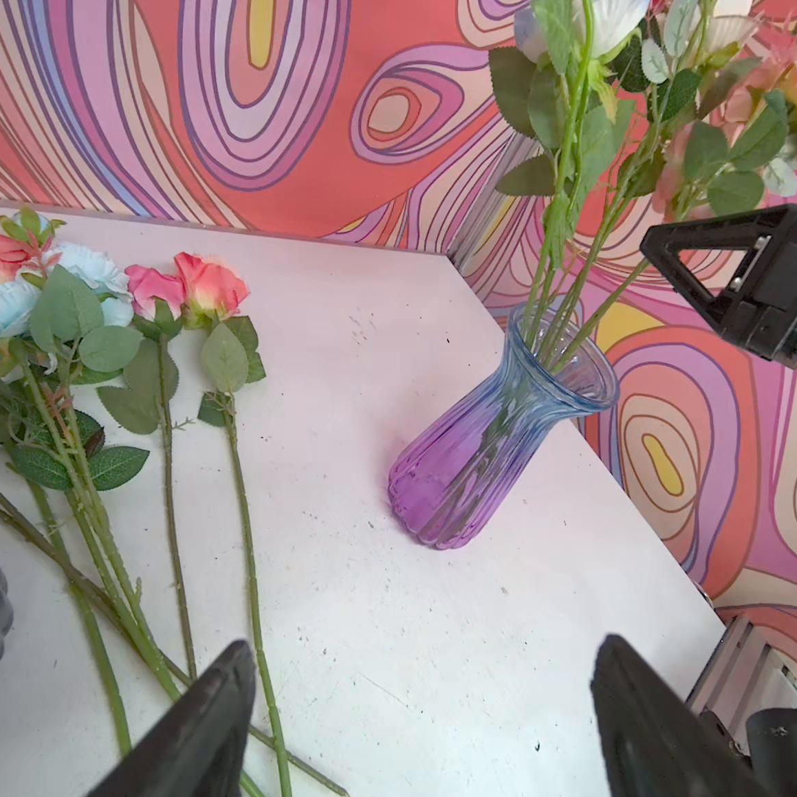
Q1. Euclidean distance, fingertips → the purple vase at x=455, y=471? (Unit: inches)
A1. Approximately 12in

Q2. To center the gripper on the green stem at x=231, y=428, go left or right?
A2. Left

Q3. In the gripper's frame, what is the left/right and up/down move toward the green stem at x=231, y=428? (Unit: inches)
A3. Left: 7in, down: 5in

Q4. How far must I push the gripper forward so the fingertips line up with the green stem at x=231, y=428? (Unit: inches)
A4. Approximately 12in

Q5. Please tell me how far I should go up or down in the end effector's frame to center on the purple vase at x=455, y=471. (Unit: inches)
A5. Down: 5in

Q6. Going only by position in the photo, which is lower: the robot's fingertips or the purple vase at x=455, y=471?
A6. The robot's fingertips

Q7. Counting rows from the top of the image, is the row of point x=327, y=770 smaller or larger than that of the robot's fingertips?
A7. Larger

